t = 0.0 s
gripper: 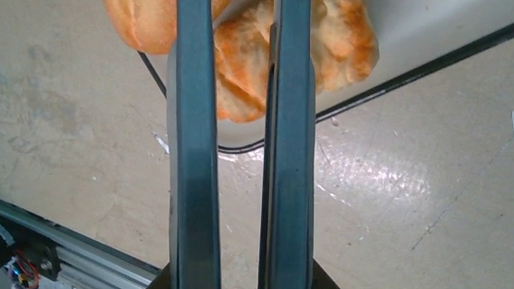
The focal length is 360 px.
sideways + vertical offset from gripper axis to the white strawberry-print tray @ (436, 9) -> Right: 100 mm / up: 54 mm
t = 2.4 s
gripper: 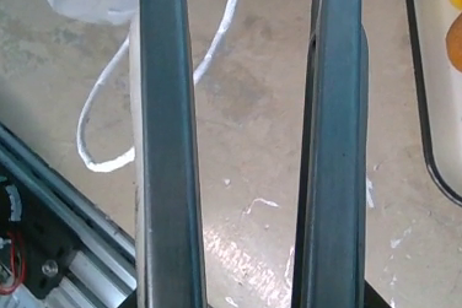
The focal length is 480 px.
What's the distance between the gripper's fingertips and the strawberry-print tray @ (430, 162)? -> 253 mm
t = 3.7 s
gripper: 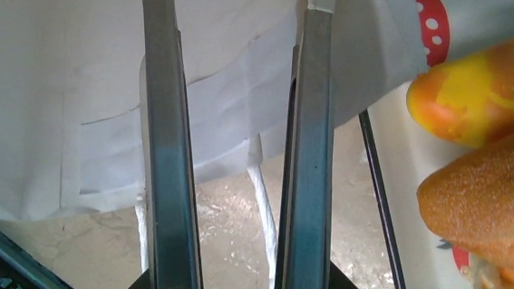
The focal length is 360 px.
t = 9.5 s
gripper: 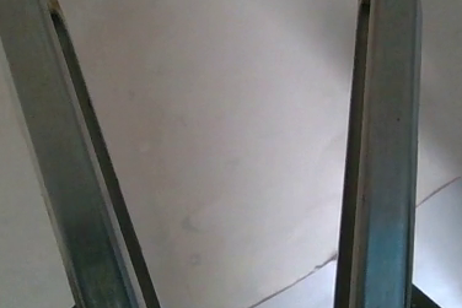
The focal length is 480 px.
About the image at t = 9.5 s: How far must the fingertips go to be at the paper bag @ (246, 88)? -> 129 mm
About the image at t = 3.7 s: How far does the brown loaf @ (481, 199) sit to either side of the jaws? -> Right: 95 mm
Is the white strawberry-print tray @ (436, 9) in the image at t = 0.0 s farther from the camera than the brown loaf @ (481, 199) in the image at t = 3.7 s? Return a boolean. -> True
